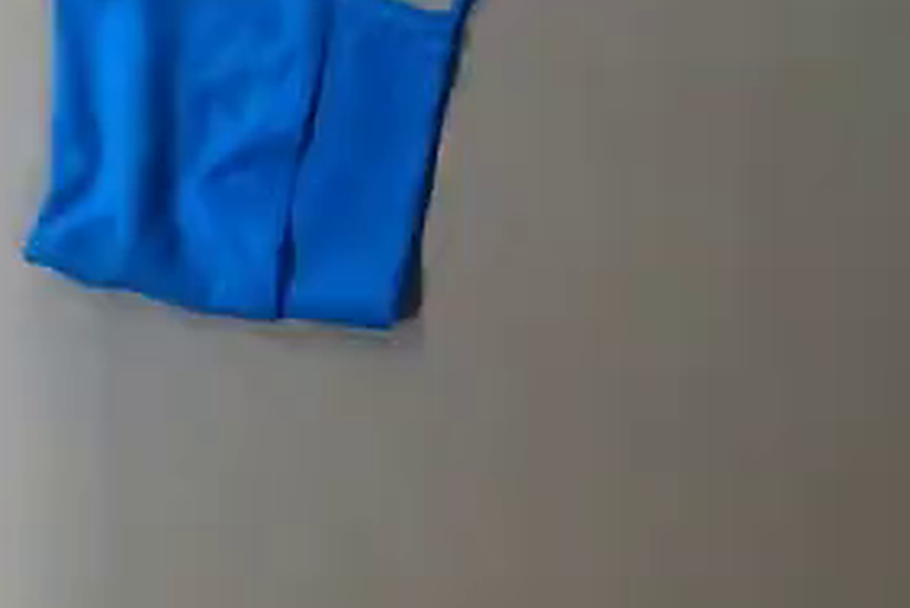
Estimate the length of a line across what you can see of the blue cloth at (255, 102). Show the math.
Real span: about 17.1 cm
Edges: (55, 79), (442, 124)
Apparent span = sqrt((442 - 55)^2 + (124 - 79)^2) = 390 px
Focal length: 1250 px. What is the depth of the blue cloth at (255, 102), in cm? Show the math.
Distance = focal length * real span / apparent span = 1250 * 17.1 / 390 = 54.8 cm
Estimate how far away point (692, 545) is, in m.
0.584
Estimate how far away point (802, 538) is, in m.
0.582
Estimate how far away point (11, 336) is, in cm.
57.6
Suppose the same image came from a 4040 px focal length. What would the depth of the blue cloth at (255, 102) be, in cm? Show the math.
Distance = focal length * real span / apparent span = 4040 * 17.1 / 390 = 177.1 cm
